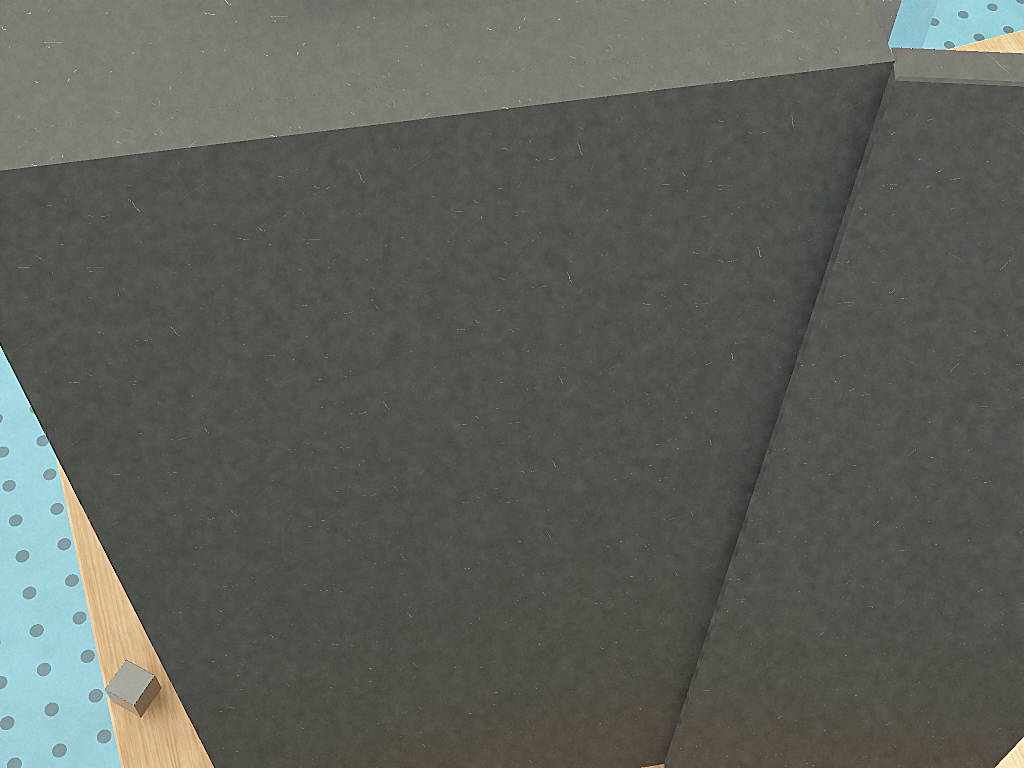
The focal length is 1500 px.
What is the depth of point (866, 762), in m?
1.02
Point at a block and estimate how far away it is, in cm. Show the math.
Pixel: (133, 688)
Edges: (114, 675), (152, 700)
Size in pixels = √((152 - 114)² + (700 - 675)²) = 45 px
Physical size ≈ 3.2 cm
Distance from the camera = focal length × physical size / size in pixels = 1500 × 3.2 / 45 = 106.7 cm
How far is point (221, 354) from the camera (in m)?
0.54
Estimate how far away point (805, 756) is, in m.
1.02
